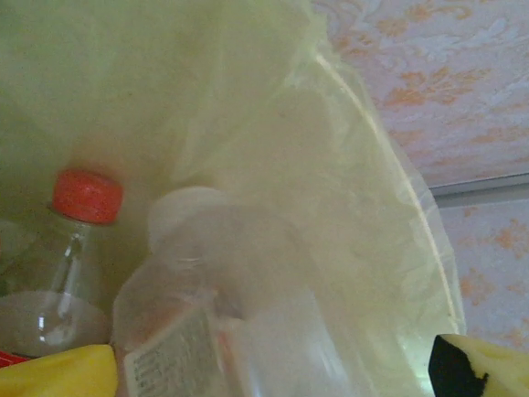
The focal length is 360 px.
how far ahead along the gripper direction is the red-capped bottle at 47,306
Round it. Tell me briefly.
7 centimeters forward.
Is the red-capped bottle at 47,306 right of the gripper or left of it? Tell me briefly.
Going by the photo, left.
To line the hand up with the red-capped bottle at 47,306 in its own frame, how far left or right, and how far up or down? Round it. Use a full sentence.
It's 11 centimeters left and 4 centimeters down in the gripper's frame.
